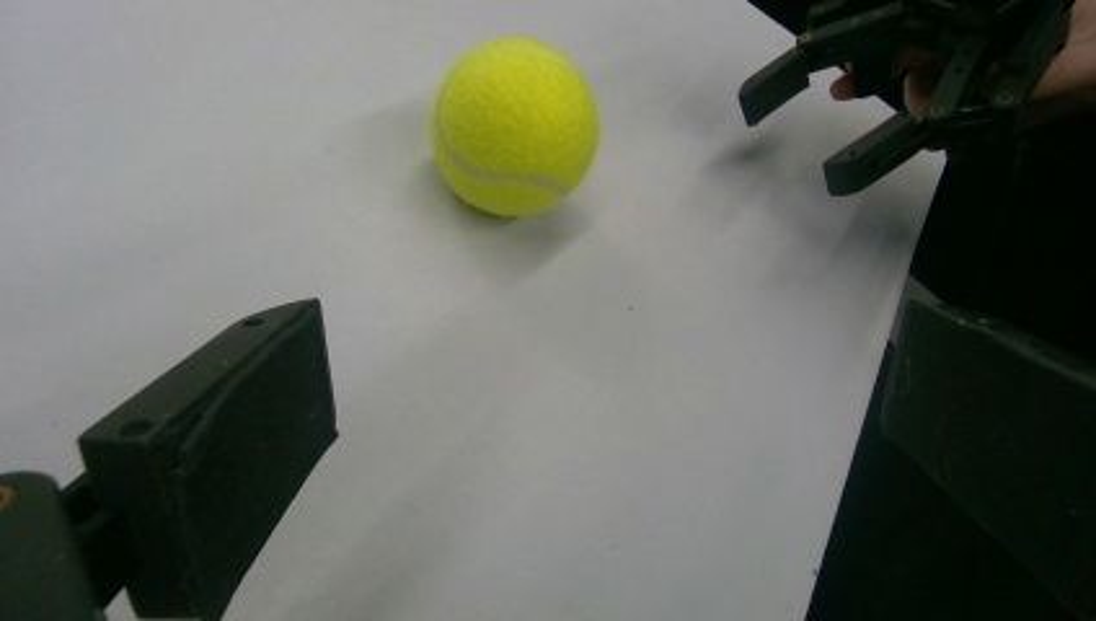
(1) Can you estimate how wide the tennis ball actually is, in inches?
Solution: approximately 2.4 inches
